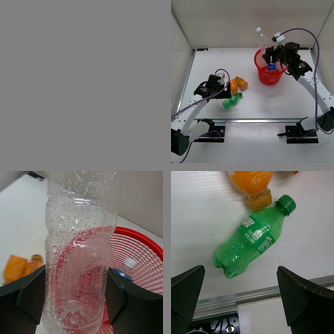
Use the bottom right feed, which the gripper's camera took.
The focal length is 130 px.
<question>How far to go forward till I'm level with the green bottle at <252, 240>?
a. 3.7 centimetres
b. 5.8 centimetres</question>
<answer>b</answer>
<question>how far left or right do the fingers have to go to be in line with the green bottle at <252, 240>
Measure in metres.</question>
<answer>Right 0.016 metres</answer>
